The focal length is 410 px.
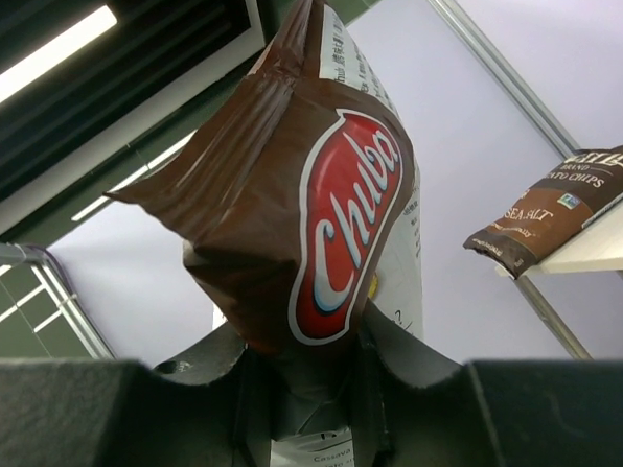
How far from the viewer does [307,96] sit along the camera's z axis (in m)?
0.10

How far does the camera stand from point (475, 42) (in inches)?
33.65

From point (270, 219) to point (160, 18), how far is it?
2.26 m

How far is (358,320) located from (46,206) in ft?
9.24

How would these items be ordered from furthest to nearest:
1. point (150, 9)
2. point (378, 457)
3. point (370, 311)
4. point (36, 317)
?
1. point (36, 317)
2. point (150, 9)
3. point (370, 311)
4. point (378, 457)

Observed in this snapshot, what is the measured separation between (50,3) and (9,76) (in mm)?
354

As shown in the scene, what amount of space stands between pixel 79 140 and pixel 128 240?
5.768 ft

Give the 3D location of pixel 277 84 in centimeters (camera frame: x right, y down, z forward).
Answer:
(-0.8, -3.5, 9.5)

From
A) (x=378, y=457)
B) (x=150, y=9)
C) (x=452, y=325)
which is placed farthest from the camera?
(x=150, y=9)

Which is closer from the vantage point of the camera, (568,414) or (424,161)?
(568,414)

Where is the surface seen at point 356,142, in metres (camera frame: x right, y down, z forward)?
(0.011, -0.022, 0.099)

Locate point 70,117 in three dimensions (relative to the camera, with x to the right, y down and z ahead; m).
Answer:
(-1.246, -0.600, 2.114)

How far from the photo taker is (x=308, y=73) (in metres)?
0.10

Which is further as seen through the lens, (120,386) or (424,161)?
(424,161)

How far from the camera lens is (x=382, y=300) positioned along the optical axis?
13.3 centimetres

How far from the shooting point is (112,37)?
6.183 feet

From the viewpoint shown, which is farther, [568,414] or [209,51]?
[209,51]

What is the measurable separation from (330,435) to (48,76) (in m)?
2.25

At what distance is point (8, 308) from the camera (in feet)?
9.07

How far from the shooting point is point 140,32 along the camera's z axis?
1953 mm

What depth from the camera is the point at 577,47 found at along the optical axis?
687mm

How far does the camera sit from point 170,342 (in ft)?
2.76

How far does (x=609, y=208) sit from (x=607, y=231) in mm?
83
